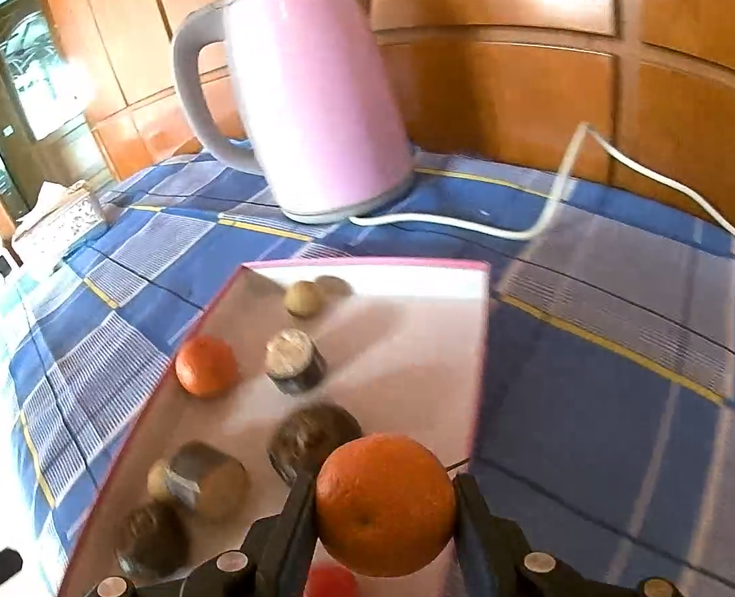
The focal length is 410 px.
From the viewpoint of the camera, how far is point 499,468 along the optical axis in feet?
0.591

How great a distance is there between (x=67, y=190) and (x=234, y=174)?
319mm

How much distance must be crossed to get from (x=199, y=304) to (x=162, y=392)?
0.411 feet

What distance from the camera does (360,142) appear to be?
13.65 inches

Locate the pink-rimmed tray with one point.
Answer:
(481,335)

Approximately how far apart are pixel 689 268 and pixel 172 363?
0.392 meters

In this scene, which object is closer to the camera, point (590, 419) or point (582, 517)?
point (582, 517)

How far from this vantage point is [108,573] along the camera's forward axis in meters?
0.163

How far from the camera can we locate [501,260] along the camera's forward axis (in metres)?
0.296

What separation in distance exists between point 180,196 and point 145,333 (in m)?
0.343

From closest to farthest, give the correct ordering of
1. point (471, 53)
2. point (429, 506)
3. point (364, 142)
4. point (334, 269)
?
point (429, 506)
point (334, 269)
point (364, 142)
point (471, 53)

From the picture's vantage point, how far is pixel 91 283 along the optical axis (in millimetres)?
465

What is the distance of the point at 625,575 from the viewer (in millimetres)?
126

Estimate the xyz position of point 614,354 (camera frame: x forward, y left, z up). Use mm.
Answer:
(218, -151, -29)

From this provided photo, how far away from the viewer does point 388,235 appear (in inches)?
13.76

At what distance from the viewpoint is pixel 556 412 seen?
0.648ft

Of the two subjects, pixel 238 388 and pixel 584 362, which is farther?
pixel 238 388

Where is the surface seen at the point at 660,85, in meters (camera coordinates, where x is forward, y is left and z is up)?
(0.276, -0.264, 0.217)
